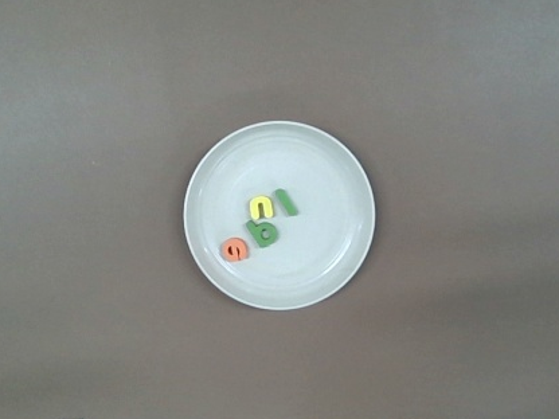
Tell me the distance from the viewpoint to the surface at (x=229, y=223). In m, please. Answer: Approx. 0.562 m.
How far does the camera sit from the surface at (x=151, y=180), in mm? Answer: Approx. 561 mm.
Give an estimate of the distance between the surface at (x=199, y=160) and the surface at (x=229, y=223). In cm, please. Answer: Approx. 7.4 cm.
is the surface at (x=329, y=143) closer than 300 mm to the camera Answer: No.
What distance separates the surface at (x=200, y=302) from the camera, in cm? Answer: Approx. 57.9 cm.
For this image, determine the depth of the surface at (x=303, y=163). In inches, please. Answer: Approx. 21.8 in.
